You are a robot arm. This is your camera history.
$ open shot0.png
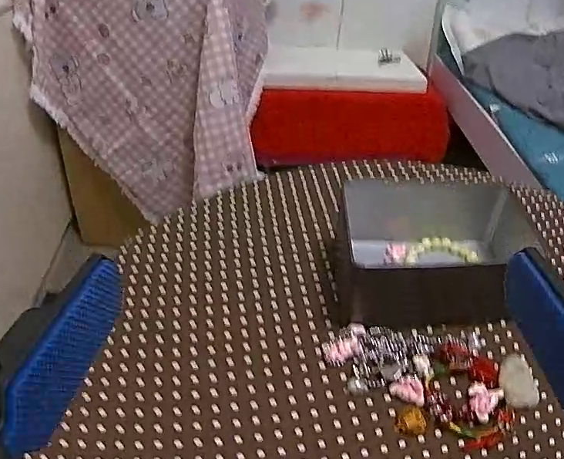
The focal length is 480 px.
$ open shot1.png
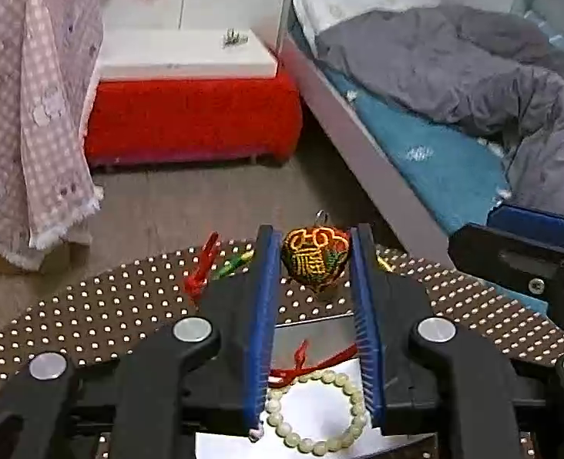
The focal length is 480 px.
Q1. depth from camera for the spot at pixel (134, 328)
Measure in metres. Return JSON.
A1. {"value_m": 0.33}

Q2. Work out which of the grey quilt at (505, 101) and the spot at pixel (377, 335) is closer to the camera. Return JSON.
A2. {"value": "spot at pixel (377, 335)"}

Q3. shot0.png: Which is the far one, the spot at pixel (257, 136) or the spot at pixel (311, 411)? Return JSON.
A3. {"value": "spot at pixel (257, 136)"}

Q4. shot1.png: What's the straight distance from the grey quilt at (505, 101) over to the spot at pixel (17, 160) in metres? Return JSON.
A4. {"value_m": 1.14}

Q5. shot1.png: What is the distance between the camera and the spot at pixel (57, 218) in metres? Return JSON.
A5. {"value_m": 0.88}

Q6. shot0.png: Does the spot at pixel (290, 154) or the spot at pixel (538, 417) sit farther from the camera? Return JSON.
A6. {"value": "spot at pixel (290, 154)"}

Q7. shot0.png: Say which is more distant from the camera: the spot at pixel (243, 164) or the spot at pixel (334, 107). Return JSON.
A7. {"value": "spot at pixel (334, 107)"}

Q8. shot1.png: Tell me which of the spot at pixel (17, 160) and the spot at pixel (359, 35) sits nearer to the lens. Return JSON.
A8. {"value": "spot at pixel (17, 160)"}

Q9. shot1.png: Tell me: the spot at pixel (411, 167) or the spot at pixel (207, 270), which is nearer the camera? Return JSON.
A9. {"value": "spot at pixel (207, 270)"}

